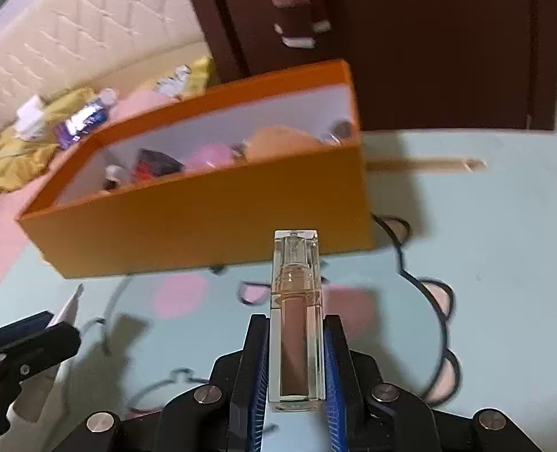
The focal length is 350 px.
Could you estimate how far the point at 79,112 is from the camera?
784 millimetres

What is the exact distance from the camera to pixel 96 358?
18.2 cm

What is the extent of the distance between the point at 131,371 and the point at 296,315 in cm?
11.4

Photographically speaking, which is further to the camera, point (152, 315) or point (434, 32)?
point (434, 32)

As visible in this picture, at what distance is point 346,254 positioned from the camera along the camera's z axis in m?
0.190

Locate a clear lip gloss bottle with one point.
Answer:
[295,317]

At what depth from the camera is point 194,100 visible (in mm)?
263

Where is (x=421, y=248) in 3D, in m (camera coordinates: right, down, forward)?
(0.077, 0.012, 0.178)

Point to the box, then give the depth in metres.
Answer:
(202, 220), 0.181 metres

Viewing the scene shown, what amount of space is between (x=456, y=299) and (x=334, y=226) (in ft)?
0.233

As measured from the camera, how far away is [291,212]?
173mm

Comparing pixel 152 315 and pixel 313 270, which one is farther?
pixel 152 315

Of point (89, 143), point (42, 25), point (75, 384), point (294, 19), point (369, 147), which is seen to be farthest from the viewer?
point (42, 25)

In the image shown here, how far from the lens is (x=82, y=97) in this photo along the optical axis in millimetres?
845

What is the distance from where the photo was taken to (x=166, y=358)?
6.72 inches

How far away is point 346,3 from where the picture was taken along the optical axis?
60.1 cm

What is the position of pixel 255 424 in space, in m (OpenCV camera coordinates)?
(-0.006, 0.045, 0.071)

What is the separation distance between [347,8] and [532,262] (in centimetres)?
65.2

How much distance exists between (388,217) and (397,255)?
0.031 meters
